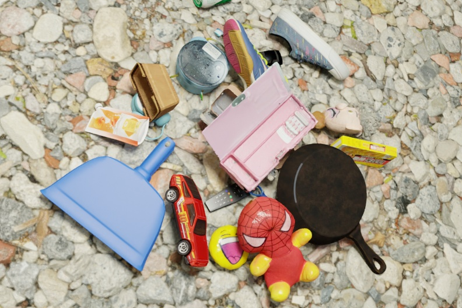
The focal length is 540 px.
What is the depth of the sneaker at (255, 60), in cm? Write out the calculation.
Edges: (227, 20), (263, 73)
Physical span parallel to the image plane ≈ 14.6 cm
Span in the image = √((263 − 227)² + (73 − 20)²) = 64 px
Depth = focal length × physical span / span in the image = 540 × 14.6 / 64 = 123.2 cm
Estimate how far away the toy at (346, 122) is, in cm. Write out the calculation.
Edges: (315, 117), (380, 118)
Physical span parallel to the image plane ≈ 15.6 cm
Span in the image = √((380 − 315)² + (118 − 117)²) = 65 px
Depth = focal length × physical span / span in the image = 540 × 15.6 / 65 = 129.6 cm
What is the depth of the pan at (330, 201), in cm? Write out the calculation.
Edges: (342, 150), (371, 271)
Physical span parallel to the image plane ≈ 27.7 cm
Span in the image = √((371 − 342)² + (271 − 150)²) = 124 px
Depth = focal length × physical span / span in the image = 540 × 27.7 / 124 = 120.6 cm
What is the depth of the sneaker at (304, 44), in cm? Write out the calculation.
Edges: (277, 15), (345, 78)
Physical span parallel to the image plane ≈ 23.3 cm
Span in the image = √((345 − 277)² + (78 − 15)²) = 93 px
Depth = focal length × physical span / span in the image = 540 × 23.3 / 93 = 135.3 cm
